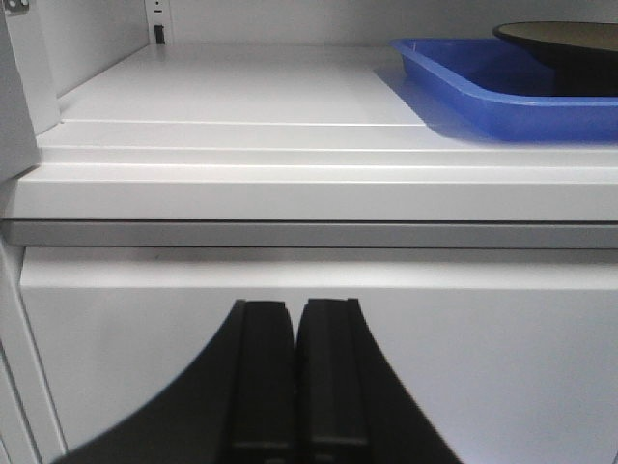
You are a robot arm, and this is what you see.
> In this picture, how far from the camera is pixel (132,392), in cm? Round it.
32 centimetres or so.
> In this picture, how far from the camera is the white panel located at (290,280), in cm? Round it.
28 centimetres or so.
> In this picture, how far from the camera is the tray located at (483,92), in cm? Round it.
28 centimetres or so.
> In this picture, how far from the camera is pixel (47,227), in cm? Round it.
26 centimetres or so.
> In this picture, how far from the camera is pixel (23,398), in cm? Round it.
31 centimetres or so.
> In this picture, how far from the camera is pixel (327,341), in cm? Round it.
9 centimetres or so.
